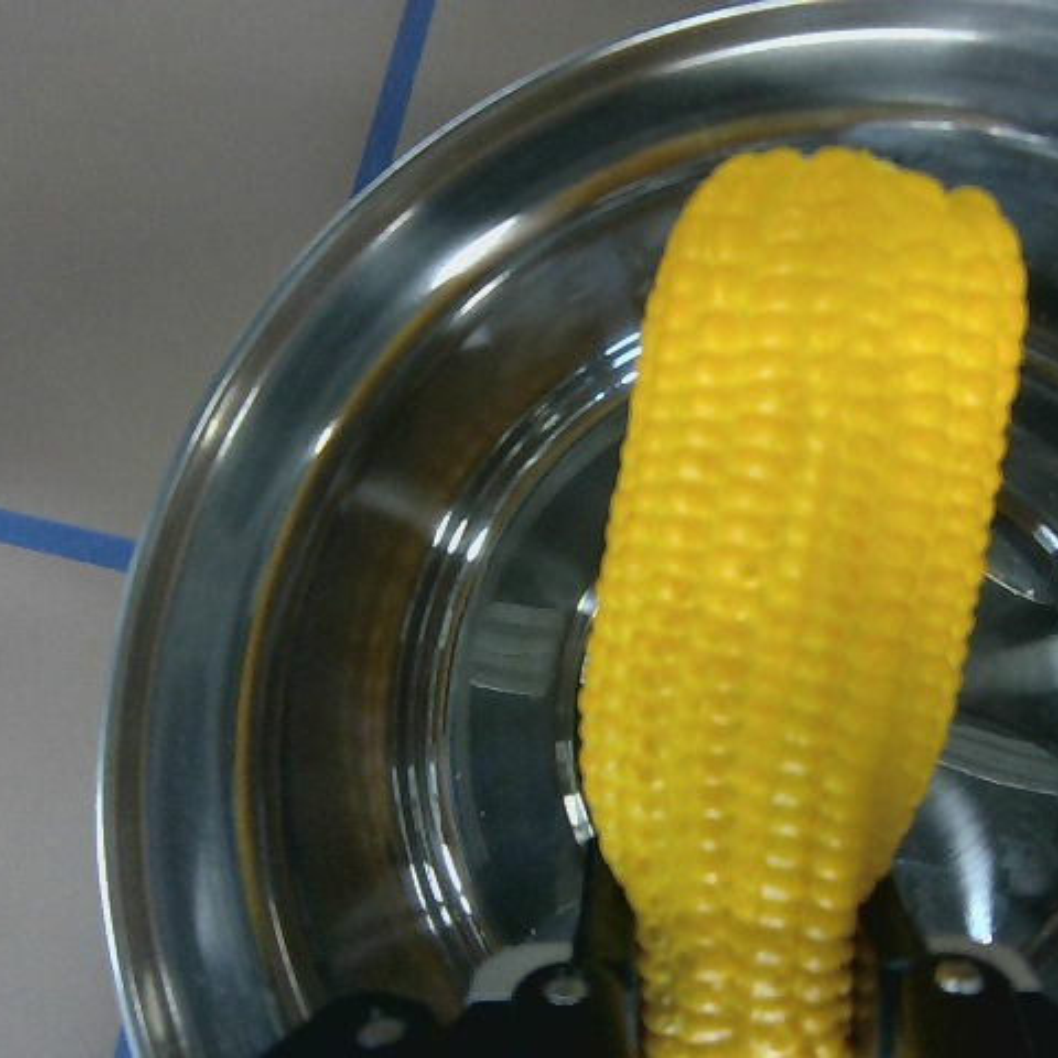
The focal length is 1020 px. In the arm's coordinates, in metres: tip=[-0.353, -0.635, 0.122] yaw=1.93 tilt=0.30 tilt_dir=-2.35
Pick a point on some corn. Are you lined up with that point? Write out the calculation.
Corn: at (836, 314)
Spot straight below the gripper: (728, 898)
Error right in the picture ≈ 0.018 m
Error up in the picture ≈ 0.076 m
Picture right, in the arm's axes = (cos(yaw), sin(yaw)) = (cos(1.93), sin(1.93)) = (-0.352, 0.936)
Picture up, in the arm's axes = (-sin(yaw), cos(yaw)) = (-0.936, -0.352)
Move = error right · picture right + error up · picture up = 0.018 · (-0.352, 0.936) + 0.076 · (-0.936, -0.352) = (-0.077, -0.010) m
Target = tip + move = (-0.353, -0.635) + (-0.077, -0.010) = (-0.430, -0.645) m
Distance to move = √((-0.077)² + (-0.010)²) = 0.078 m
Lined up (within 0.02 m)? 0.078 ≥ 0.02, so no
